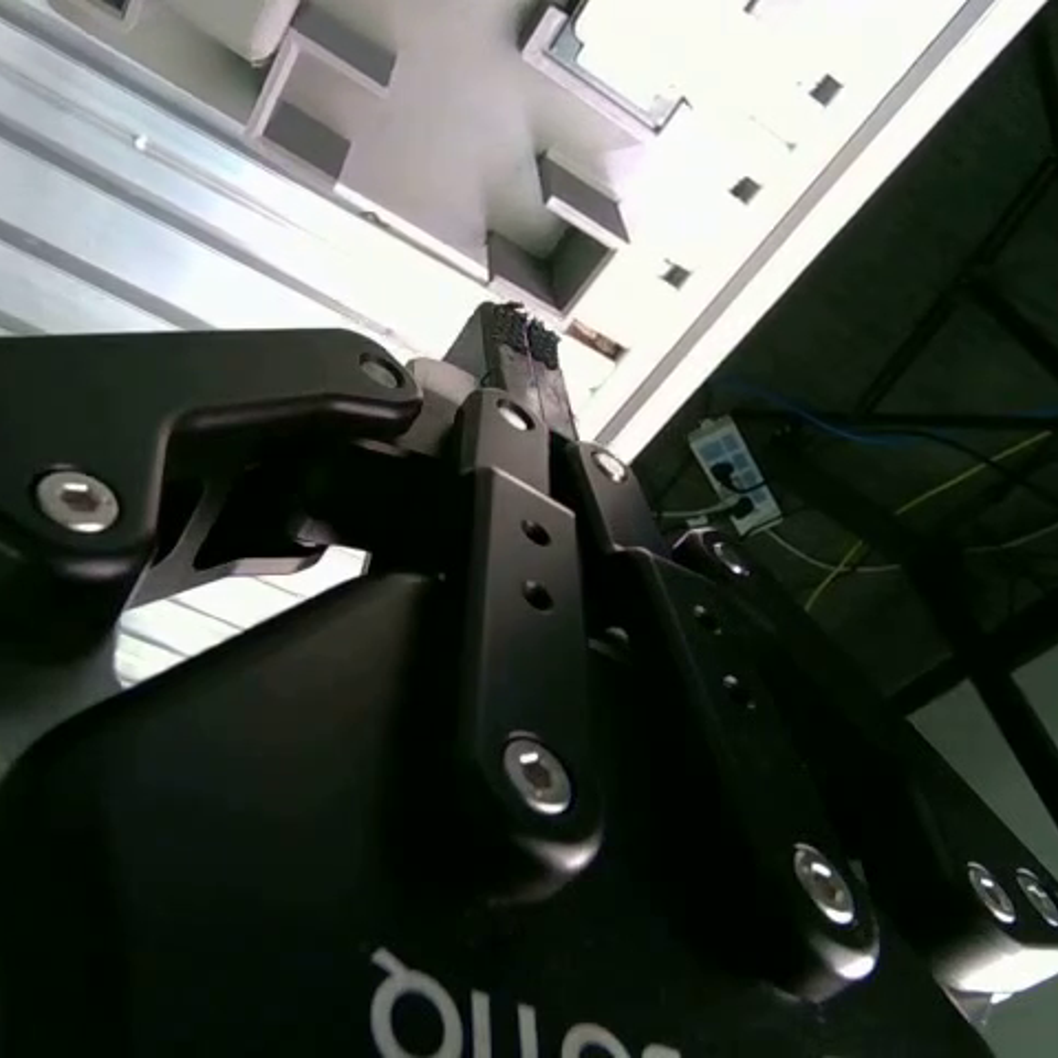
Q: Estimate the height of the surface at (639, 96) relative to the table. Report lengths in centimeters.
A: About 2.0cm.
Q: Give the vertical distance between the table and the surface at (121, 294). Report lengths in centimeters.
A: About 0.0cm.
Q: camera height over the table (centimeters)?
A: About 33.0cm.
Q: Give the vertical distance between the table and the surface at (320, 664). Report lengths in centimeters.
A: About 27.7cm.
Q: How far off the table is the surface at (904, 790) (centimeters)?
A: About 27.1cm.
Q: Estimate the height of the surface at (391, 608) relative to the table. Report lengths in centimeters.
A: About 26.6cm.
